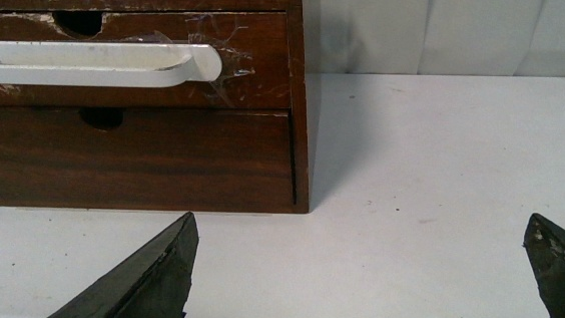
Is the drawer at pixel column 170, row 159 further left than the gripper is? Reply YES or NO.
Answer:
YES
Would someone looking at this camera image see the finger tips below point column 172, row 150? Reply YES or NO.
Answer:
YES.
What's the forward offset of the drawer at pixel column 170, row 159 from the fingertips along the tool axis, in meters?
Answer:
Still 0.226 meters.
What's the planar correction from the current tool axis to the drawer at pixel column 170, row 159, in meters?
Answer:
Move 0.145 meters to the left and 0.132 meters down.
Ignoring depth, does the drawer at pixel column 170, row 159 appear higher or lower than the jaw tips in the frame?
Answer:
The drawer at pixel column 170, row 159 is higher in the frame.
